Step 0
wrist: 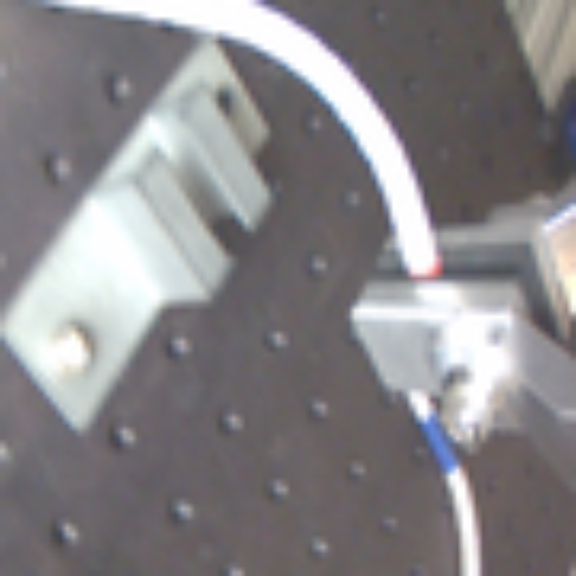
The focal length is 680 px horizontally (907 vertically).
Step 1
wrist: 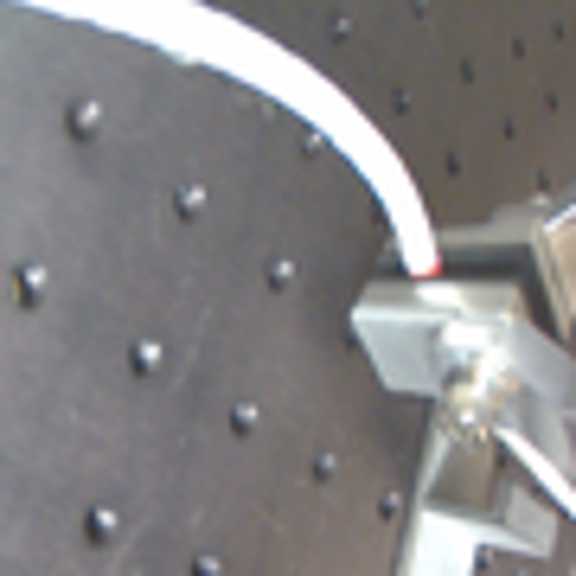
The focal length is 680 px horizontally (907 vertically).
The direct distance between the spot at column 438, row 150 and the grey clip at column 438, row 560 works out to 8.2 cm.
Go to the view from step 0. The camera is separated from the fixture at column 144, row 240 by 16.2 cm.
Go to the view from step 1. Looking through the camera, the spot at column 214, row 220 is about 13.3 cm away.
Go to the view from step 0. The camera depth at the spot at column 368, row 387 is 23.1 cm.
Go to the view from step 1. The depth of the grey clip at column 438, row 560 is 17.2 cm.
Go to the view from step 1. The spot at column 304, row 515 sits 14.5 cm from the camera.
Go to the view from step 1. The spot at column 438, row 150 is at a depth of 18.1 cm.
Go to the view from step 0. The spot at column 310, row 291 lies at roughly 21.5 cm from the camera.
